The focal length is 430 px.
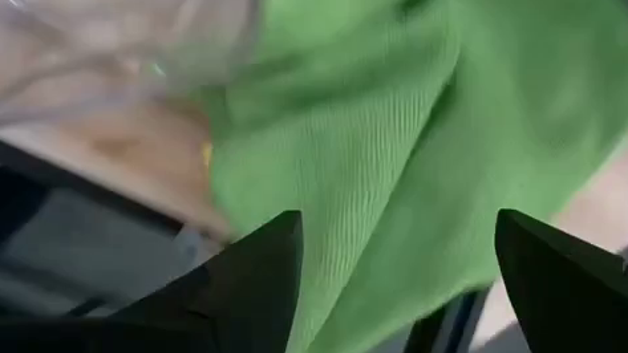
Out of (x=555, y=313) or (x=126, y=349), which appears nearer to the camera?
(x=126, y=349)

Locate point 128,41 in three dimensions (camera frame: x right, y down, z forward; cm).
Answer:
(-10.1, -7.4, 24.6)

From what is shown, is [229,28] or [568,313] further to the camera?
[229,28]

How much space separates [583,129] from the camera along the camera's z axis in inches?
8.89

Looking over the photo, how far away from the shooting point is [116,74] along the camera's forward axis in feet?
0.860

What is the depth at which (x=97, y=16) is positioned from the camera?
0.239 meters

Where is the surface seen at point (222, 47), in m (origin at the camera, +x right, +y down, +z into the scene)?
(-0.049, -0.071, 0.241)

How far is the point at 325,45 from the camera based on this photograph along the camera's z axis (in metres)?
0.216

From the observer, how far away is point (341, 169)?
0.207 metres

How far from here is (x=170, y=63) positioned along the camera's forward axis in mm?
251

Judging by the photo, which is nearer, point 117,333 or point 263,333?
point 117,333

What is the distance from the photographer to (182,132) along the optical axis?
0.933 ft

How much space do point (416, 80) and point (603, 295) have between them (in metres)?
0.152

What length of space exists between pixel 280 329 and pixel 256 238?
0.74 inches

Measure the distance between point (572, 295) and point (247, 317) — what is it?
0.180ft

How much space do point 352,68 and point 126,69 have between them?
0.134m

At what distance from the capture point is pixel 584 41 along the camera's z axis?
20.6 centimetres
